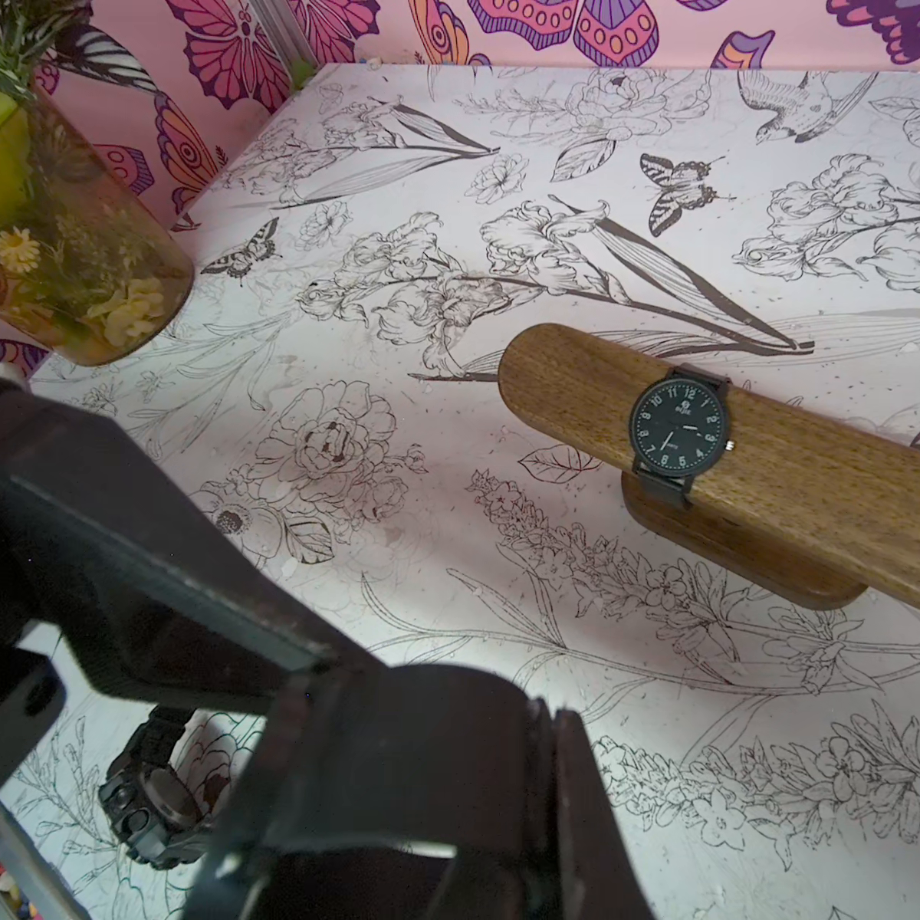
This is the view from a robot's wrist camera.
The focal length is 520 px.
The black watch near x=680, y=413 is roughly 4 centimetres across.
Along the camera's viewing axis, the brown wooden stand near x=828, y=509 is 19 centimetres out.
